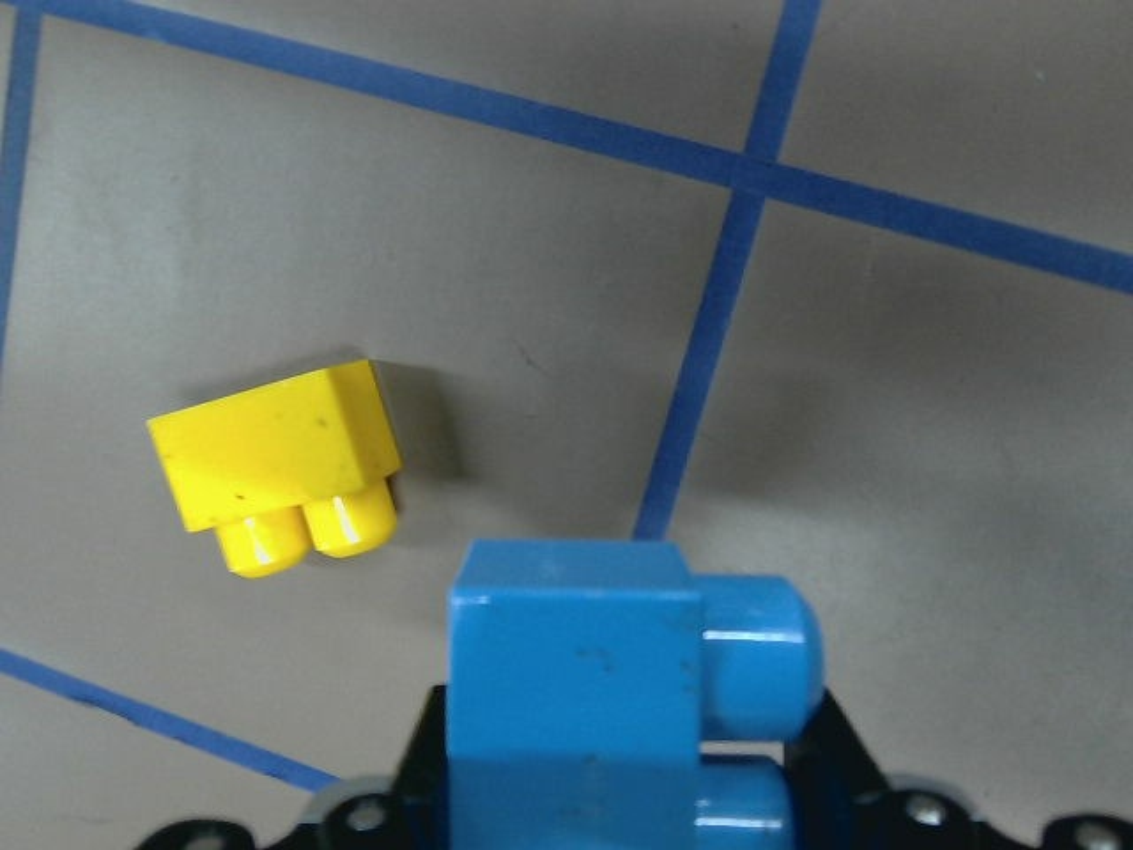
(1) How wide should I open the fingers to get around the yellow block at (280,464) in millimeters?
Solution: 68 mm
